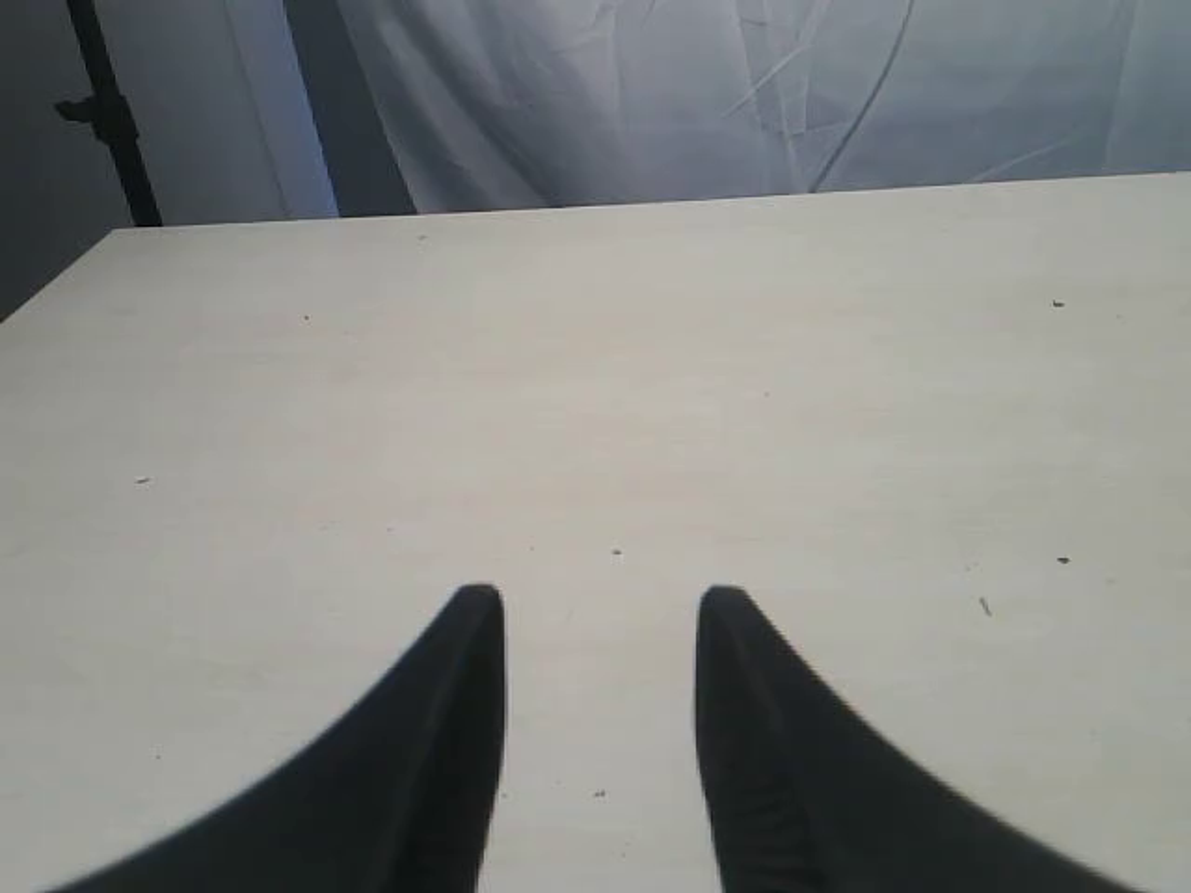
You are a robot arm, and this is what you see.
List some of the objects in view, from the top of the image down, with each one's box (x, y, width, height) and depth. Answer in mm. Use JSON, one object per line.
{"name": "translucent plastic sheet", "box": [339, 0, 852, 210], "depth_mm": 790}
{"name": "black metal stand", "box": [56, 0, 106, 227], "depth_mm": 698}

